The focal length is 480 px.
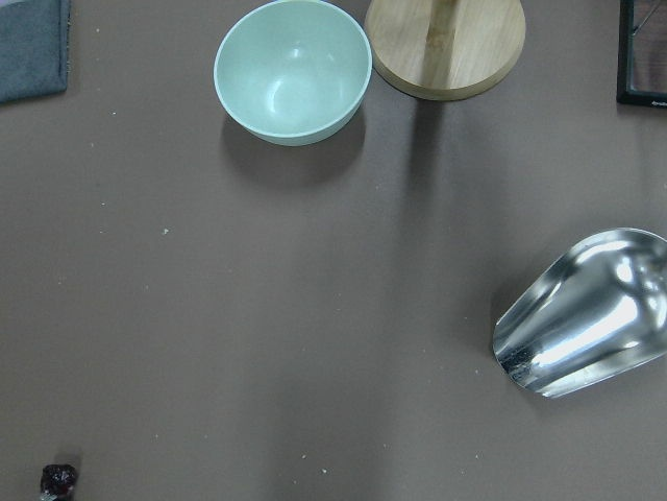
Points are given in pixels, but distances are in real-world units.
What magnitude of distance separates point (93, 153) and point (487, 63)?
0.380 meters

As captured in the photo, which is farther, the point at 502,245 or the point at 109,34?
the point at 109,34

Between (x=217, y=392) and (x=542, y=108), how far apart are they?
37.6 cm

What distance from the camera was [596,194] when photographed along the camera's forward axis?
1.339 ft

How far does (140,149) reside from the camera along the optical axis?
46.0cm

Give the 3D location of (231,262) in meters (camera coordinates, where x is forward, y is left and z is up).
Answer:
(0.424, 0.091, -0.012)

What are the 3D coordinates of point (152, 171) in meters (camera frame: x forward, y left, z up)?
(0.453, 0.171, 0.073)

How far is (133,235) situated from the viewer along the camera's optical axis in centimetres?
43.9

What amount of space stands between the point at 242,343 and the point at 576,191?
1.023ft

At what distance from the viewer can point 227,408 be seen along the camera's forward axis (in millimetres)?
394

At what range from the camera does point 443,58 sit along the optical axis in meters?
0.440

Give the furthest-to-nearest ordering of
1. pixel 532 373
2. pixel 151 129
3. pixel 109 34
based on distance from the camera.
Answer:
pixel 109 34, pixel 151 129, pixel 532 373

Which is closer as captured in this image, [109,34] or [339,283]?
[339,283]

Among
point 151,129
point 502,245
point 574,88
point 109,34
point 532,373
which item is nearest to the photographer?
point 532,373

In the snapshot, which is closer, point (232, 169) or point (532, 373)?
point (532, 373)

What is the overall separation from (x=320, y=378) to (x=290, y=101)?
25.0cm

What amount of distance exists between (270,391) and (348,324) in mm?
84

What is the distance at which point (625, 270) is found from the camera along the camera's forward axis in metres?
0.362

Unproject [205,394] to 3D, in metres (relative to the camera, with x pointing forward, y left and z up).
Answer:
(0.399, 0.107, -0.120)

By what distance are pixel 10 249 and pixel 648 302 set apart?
0.544 meters

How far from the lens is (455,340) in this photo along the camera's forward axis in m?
0.390

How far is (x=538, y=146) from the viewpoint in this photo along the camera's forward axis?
423 mm

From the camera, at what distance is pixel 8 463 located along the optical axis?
400 millimetres
